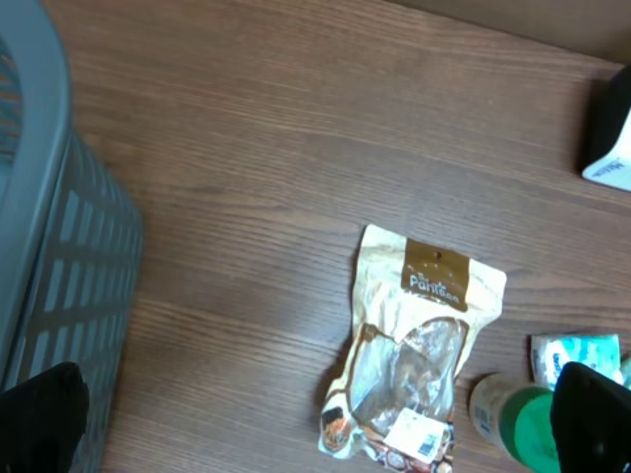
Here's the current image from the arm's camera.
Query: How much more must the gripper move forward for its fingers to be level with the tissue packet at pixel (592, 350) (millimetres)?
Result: 247 millimetres
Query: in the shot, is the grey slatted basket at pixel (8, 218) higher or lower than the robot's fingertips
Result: higher
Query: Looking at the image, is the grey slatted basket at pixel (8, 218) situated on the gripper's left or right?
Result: left
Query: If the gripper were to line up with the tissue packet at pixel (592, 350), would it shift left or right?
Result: right
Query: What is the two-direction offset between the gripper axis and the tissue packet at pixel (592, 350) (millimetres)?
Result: right 283 millimetres and down 203 millimetres
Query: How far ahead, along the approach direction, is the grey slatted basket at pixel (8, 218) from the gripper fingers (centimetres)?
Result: 6.9 centimetres
